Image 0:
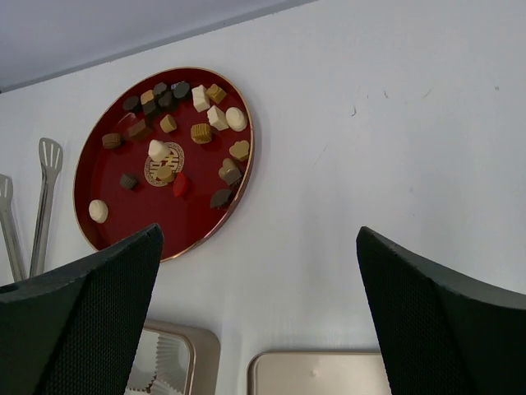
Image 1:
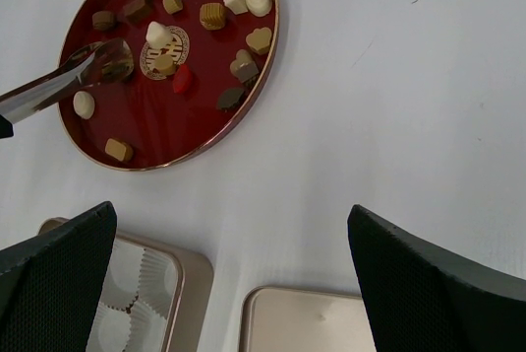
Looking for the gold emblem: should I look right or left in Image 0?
left
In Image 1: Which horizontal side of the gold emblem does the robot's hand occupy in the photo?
right
